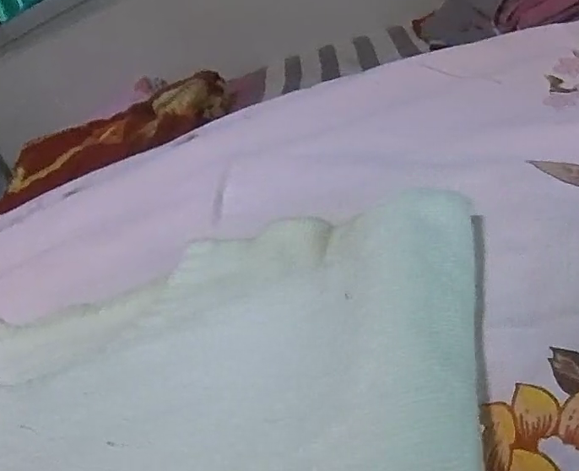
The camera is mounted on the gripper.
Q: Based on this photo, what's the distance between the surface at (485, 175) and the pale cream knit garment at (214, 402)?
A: around 165 mm
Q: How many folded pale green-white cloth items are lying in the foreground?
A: One
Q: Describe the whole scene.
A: A pale greenish-white piece of fabric lies on a light pink sheet with a floral print. Beyond the far edge of the sheet are a rust-orange patterned cloth, a striped cloth and some other fabrics, against a plain greyish background.
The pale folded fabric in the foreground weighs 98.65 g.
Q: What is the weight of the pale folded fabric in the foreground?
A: 98.65 g
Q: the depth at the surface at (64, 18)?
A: around 1804 mm
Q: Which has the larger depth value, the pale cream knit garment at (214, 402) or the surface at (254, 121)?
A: the surface at (254, 121)
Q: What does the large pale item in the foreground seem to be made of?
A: Soft fabric
